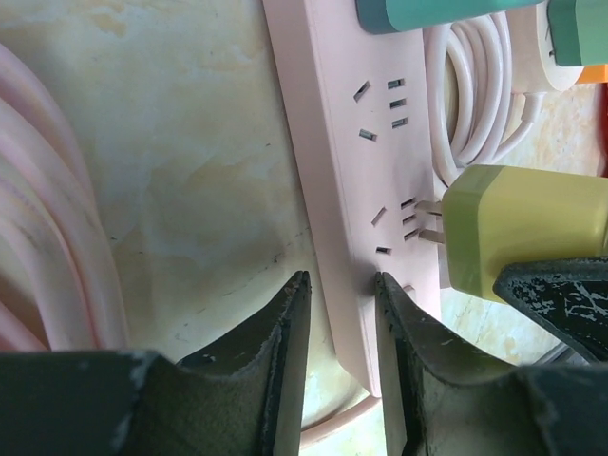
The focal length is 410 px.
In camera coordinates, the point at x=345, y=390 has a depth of 19.8 centimetres.
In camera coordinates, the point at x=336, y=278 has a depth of 15.1 centimetres.
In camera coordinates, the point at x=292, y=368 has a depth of 9.8 centimetres.
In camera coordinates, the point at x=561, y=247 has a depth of 10.4 centimetres.
